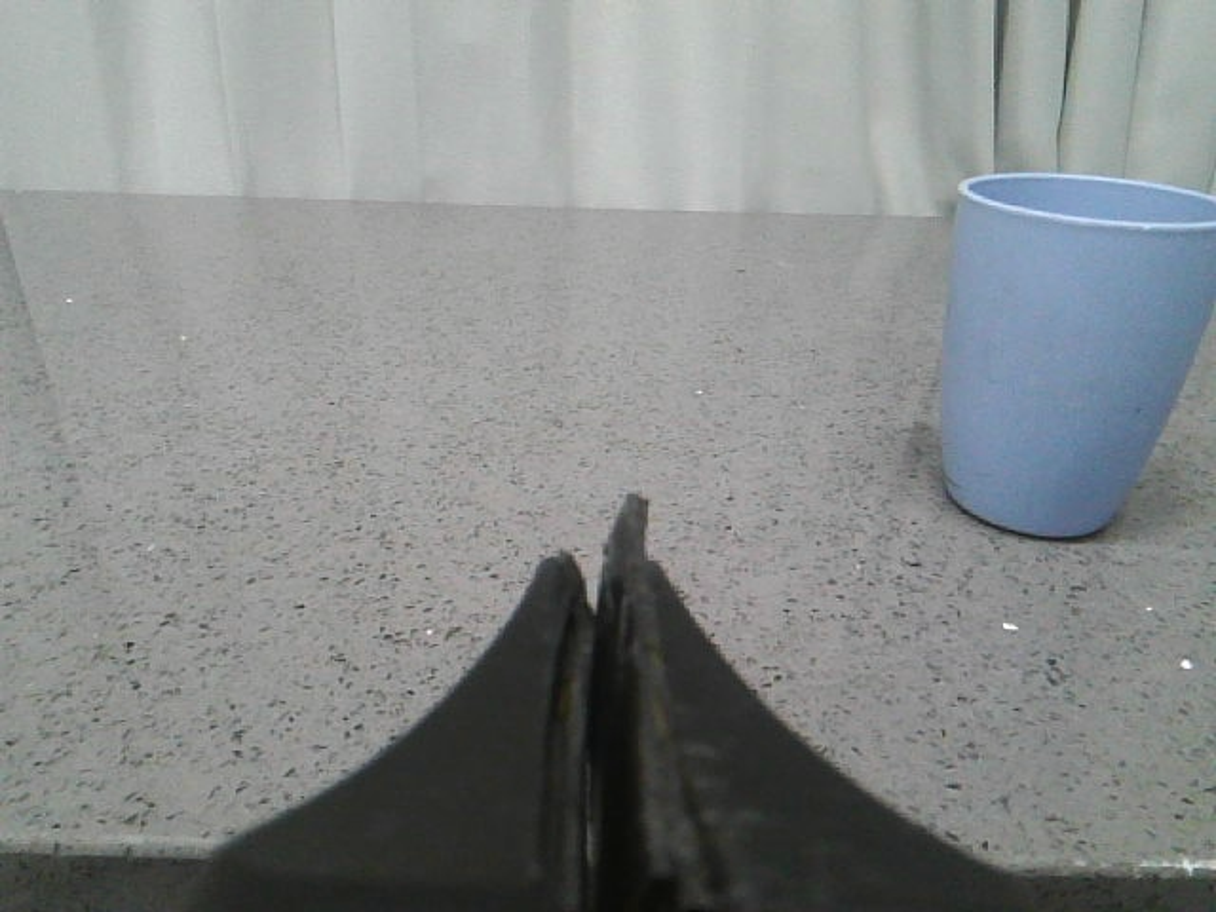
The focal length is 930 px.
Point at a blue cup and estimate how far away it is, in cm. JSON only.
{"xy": [1074, 350], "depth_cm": 27.2}
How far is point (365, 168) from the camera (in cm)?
76.1
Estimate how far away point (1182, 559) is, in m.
0.30
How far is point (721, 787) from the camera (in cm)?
6.9
